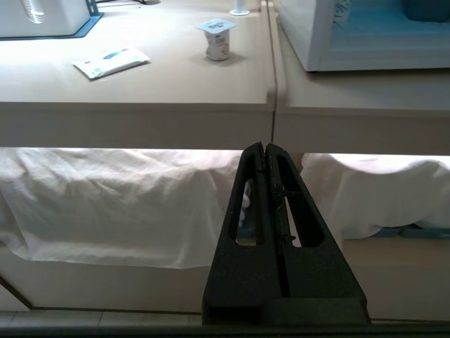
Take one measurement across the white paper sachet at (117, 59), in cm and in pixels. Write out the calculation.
True span ≈ 12.2 cm
Endpoints: (81, 71), (141, 52)
Span in pixels = √((141 − 81)² + (71 − 52)²) = 63 px
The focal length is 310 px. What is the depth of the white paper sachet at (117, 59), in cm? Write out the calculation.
Depth = focal length × true span ÷ span in pixels = 310 × 12.2 ÷ 63 = 60.0 cm
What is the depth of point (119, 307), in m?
1.090
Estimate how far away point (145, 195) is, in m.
0.811
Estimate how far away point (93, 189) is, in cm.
82.5
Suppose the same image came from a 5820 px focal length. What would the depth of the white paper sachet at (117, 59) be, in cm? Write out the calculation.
Depth = focal length × true span ÷ span in pixels = 5820 × 12.2 ÷ 63 = 1127.0 cm
